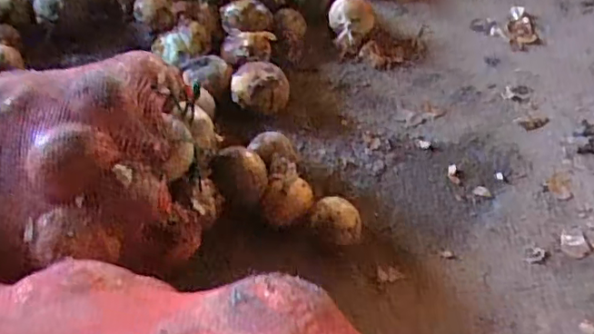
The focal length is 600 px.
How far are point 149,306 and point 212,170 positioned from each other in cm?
31.8

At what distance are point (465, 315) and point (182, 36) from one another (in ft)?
2.16

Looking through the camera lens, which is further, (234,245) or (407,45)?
(407,45)

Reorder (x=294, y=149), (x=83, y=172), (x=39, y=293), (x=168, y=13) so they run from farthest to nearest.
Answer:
(x=168, y=13)
(x=294, y=149)
(x=83, y=172)
(x=39, y=293)

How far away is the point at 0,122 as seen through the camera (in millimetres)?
674

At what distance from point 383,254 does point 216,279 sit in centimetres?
25.3

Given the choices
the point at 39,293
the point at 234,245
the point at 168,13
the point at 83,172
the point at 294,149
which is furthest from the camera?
the point at 168,13

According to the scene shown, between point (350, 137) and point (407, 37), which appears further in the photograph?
point (407, 37)

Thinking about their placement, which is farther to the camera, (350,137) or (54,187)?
(350,137)

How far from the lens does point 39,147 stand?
650 millimetres

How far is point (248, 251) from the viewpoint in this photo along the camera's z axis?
0.80 metres

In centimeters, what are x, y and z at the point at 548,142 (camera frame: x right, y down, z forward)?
(42.4, -4.2, 101.1)

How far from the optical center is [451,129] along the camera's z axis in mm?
1031

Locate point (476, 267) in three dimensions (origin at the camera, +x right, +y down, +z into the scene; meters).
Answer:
(0.256, 0.143, 0.854)

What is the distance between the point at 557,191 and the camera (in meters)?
0.94

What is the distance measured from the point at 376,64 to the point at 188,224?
1.878 ft

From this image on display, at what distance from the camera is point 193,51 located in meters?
1.07

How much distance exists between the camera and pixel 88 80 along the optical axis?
0.70 m

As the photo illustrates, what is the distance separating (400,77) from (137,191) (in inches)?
24.37

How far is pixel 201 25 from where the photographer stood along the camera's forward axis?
1064 mm

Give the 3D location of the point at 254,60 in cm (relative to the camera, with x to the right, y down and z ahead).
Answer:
(-7.6, -19.1, 107.5)

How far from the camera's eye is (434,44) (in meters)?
1.19

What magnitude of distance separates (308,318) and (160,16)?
0.83 m
